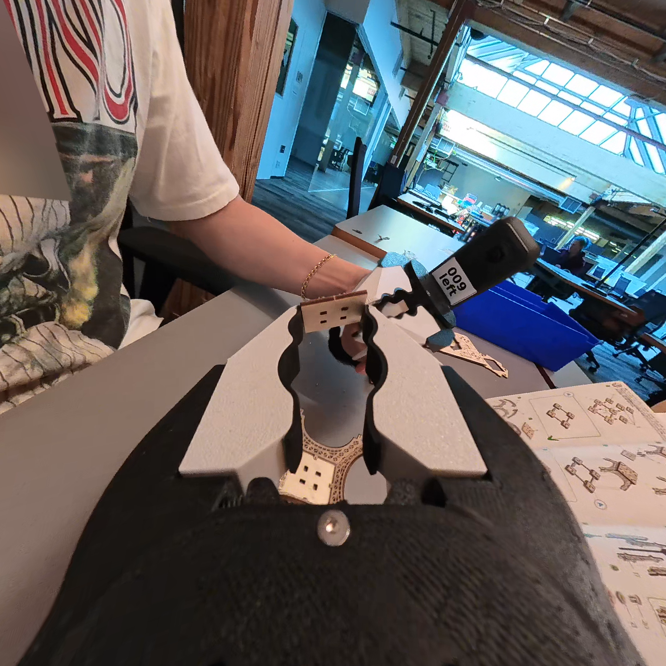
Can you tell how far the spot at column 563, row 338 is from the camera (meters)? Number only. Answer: 0.58
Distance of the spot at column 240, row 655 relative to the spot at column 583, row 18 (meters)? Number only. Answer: 5.85
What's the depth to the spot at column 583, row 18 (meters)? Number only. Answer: 3.33
